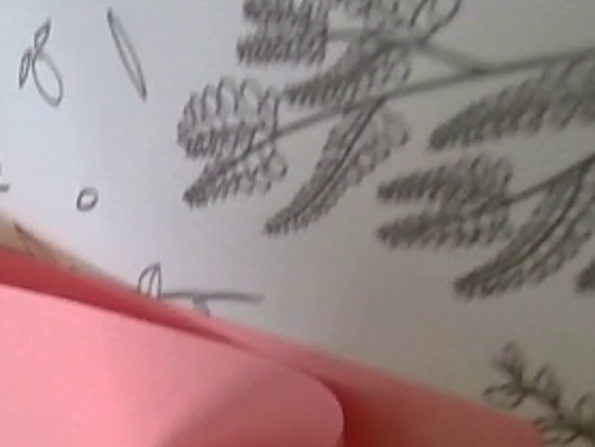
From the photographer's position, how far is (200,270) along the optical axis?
8.2cm

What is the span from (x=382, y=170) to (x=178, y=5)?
0.078ft

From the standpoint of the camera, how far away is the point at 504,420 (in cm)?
6.4

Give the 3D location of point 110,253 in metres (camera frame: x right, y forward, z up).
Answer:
(-0.021, 0.092, -0.003)

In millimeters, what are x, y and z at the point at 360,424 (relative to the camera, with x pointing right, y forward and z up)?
(6, 74, -18)

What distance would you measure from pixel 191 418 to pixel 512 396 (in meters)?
0.041

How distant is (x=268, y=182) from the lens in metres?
0.072

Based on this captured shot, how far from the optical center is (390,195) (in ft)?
0.210

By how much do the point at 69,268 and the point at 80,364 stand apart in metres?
0.012

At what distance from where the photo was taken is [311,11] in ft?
0.209

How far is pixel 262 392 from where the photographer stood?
0.269 feet

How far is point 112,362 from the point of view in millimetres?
96

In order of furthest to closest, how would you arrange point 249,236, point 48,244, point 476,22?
point 48,244
point 249,236
point 476,22

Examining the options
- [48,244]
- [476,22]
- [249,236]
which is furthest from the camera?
[48,244]

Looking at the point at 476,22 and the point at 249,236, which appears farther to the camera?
the point at 249,236

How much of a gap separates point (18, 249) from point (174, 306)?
3.0cm

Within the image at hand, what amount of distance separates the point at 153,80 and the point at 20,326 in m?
0.044

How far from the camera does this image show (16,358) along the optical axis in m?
0.109

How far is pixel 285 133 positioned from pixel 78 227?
36mm

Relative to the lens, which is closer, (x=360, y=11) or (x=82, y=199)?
(x=360, y=11)

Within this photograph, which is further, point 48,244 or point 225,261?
point 48,244

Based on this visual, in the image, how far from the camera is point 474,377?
6.4cm

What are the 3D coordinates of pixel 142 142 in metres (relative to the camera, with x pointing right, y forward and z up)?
(-0.015, 0.082, 0.008)
